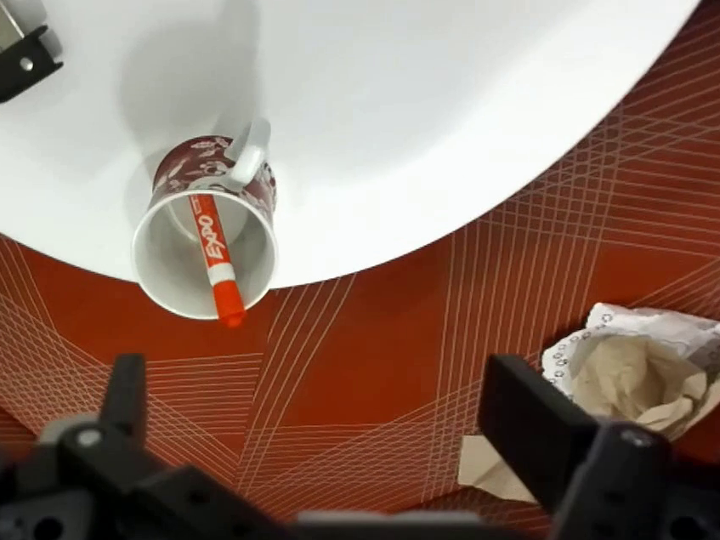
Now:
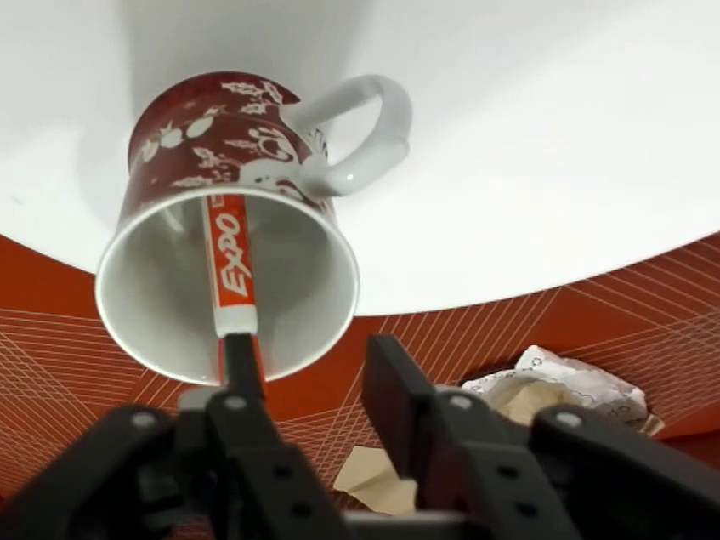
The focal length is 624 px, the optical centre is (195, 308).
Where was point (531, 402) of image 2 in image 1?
[612, 356]
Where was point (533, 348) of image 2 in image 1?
[598, 305]
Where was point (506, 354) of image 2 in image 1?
[574, 316]
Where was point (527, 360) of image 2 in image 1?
[596, 317]
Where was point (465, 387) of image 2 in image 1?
[549, 359]
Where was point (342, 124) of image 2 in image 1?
[273, 149]
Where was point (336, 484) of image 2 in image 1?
[459, 479]
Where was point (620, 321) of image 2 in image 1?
[675, 260]
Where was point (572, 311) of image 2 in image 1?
[621, 262]
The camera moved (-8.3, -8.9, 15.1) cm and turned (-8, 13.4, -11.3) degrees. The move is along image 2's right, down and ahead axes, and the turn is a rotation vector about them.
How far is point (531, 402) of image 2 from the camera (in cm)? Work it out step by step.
In image 1: (612, 356)
Lens distortion: small
With the camera's turn undone = (612, 356) rotated by (8, -13.4, 11.3) degrees = (418, 326)
Shift in x = 418 − 531 = -113 px
Pixels from centre = 418 − 195 = 223 px
Depth = (focal length × move right − pixels from centre × move ahead) ÷ shift = (624 × (-8.3) − 223 × 15.1) ÷ (-113) = (-5179.2 − 3367.3) ÷ (-113) = -8546.5 ÷ (-113) = 75.6 cm
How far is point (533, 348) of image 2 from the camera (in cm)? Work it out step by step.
In image 1: (598, 305)
Lens distortion: small
With the camera's turn undone = (598, 305) rotated by (8, -13.4, 11.3) degrees = (418, 280)
Shift in x = 418 − 533 = -115 px
Pixels from centre = 418 − 195 = 223 px
Depth = (focal length × move right − pixels from centre × move ahead) ÷ shift = (624 × (-8.3) − 223 × 15.1) ÷ (-115) = (-5179.2 − 3367.3) ÷ (-115) = -8546.5 ÷ (-115) = 74.3 cm
